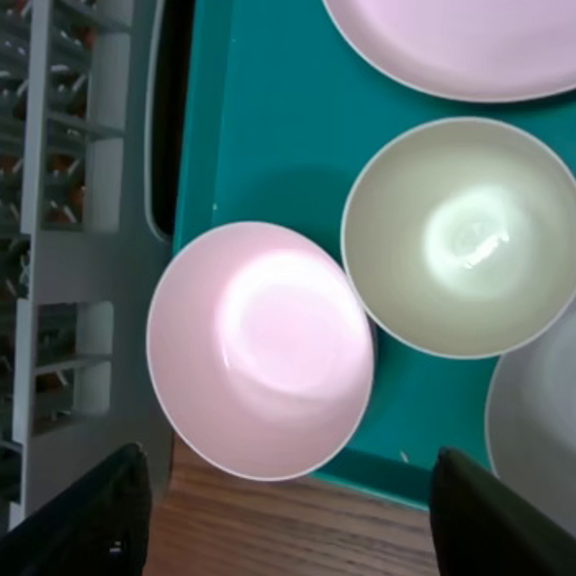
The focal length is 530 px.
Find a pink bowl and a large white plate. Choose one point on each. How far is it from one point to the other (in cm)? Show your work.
Pink bowl: pixel (257, 324), depth ≈ 29.6 cm
Large white plate: pixel (468, 43), depth ≈ 24.3 cm
Difference in the image plane ≈ 16.7 cm
Depth difference = 29.6 − 24.3 = 5.3 cm
Straight-line distance = √(difference in the image plane² + depth difference²) = √(16.7² + 5.3²) = 17.5 cm
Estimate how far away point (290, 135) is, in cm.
28.7
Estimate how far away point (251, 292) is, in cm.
29.5
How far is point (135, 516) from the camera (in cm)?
8.6
